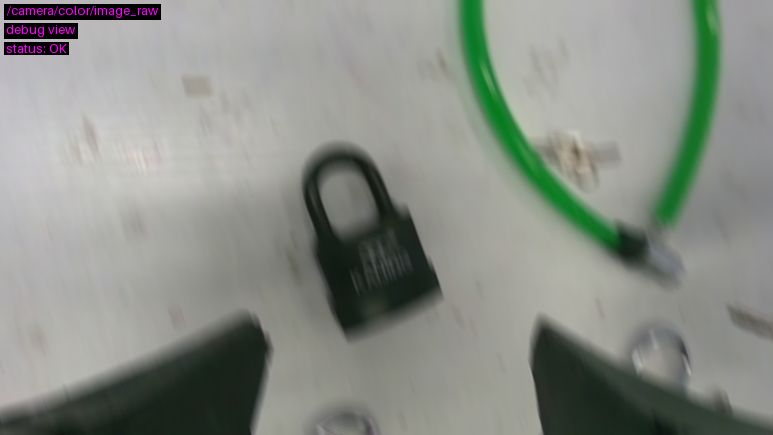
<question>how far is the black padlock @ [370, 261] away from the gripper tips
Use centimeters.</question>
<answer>9.6 cm.</answer>
